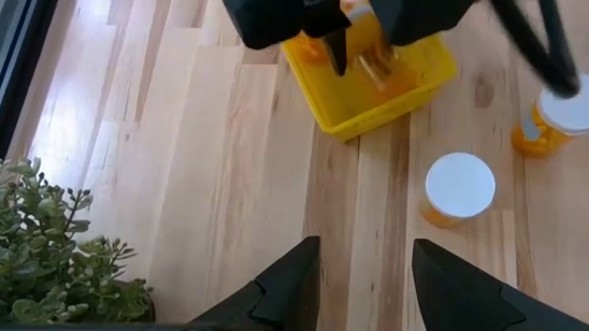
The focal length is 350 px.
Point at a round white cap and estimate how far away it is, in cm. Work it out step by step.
Pixel: (460, 181)
Opposite edges: (426, 185), (494, 185)
Span in the image = 494 - 426 = 68 px
Real span ≈ 4.5 cm
Distance = focal length * real span / span in the image = 350 * 4.5 / 68 = 23.2 cm
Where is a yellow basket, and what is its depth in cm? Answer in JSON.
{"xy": [427, 57], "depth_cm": 28.6}
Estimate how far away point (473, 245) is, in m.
0.284
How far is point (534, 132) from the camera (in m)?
0.263
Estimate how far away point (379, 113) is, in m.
0.279
